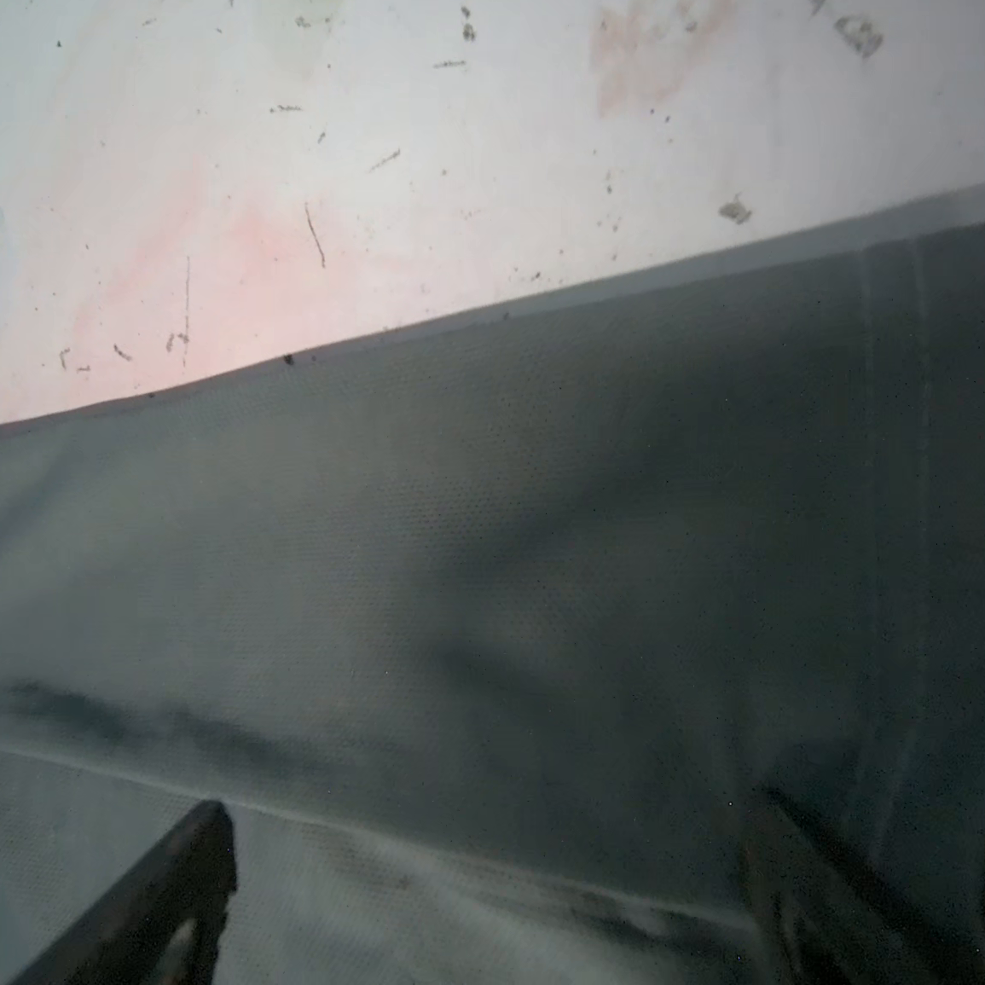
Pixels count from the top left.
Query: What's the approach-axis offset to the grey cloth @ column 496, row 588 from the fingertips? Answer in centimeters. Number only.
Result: 3.2
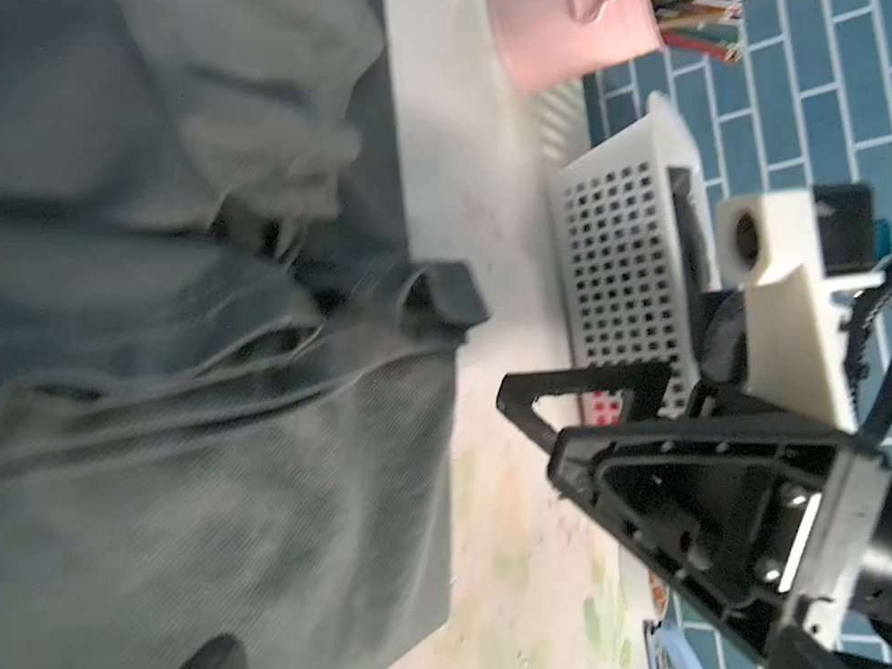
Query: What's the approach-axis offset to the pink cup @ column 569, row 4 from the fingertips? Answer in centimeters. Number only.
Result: 43.5
